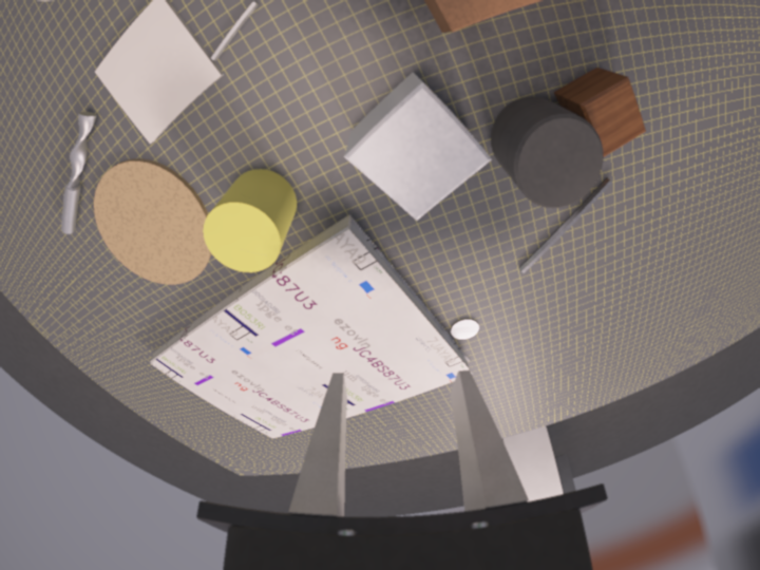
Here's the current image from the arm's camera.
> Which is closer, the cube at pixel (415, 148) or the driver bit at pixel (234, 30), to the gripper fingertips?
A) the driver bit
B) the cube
B
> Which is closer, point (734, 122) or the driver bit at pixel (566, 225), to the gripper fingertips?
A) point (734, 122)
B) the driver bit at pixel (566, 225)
B
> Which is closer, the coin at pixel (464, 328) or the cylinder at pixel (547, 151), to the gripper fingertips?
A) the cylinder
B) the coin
A
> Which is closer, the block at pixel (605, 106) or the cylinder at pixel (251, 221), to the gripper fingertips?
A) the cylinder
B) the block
A
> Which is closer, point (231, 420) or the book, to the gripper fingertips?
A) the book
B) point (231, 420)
A
